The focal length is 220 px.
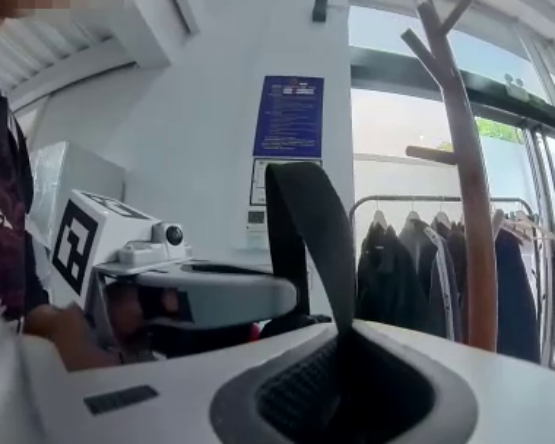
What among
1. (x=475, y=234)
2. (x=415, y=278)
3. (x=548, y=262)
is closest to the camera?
(x=475, y=234)

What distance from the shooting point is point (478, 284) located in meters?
0.162

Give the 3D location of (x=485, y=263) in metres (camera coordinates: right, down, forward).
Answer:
(0.211, 0.047, 0.159)

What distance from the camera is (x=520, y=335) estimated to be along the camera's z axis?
401mm

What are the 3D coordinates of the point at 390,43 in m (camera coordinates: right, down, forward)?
(0.835, -1.540, 1.369)

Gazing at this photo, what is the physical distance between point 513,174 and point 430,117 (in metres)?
0.865

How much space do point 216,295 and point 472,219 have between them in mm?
249

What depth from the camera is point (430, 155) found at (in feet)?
0.781

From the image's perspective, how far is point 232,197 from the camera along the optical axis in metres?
0.968

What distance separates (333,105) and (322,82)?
0.153 metres

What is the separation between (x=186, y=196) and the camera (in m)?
1.023

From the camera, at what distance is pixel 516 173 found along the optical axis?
41.23 inches

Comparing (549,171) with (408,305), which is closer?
(408,305)

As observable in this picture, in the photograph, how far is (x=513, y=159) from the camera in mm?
1063

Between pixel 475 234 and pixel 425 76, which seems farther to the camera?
pixel 425 76

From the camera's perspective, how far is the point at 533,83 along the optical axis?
1.120 meters

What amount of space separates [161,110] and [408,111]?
5.084 feet

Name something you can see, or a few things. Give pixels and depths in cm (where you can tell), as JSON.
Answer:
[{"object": "strap", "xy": [316, 237]}, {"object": "rack", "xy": [468, 197], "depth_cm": 17.8}]
